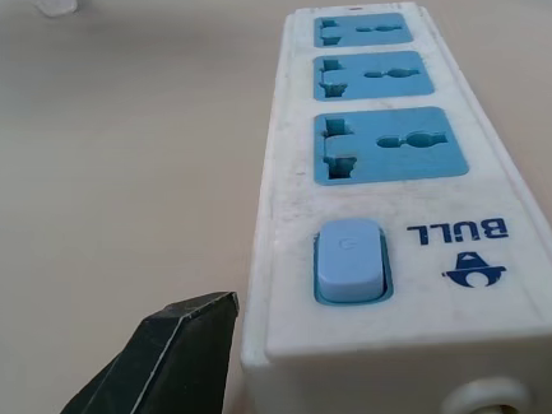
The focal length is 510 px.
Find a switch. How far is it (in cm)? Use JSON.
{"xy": [349, 277], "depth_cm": 7.9}
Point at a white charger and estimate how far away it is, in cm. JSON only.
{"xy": [421, 305], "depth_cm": 7.9}
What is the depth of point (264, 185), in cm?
10.7
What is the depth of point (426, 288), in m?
0.081
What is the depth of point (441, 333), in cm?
7.5
